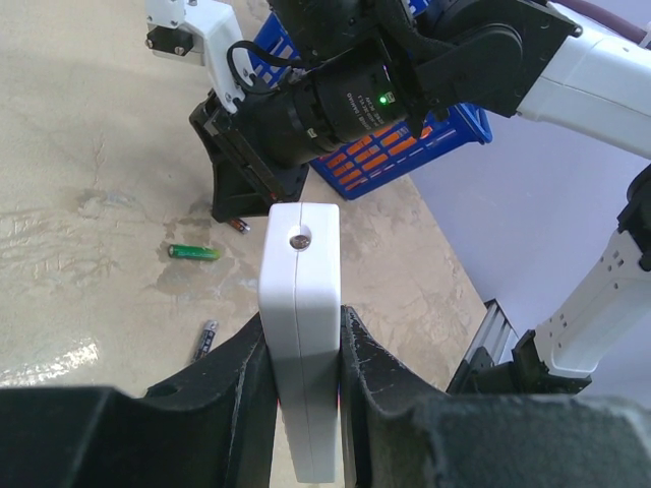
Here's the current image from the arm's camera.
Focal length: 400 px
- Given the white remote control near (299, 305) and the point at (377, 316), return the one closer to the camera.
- the white remote control near (299, 305)
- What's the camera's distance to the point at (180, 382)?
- 0.076 metres
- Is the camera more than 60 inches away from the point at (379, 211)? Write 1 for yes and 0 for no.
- 0
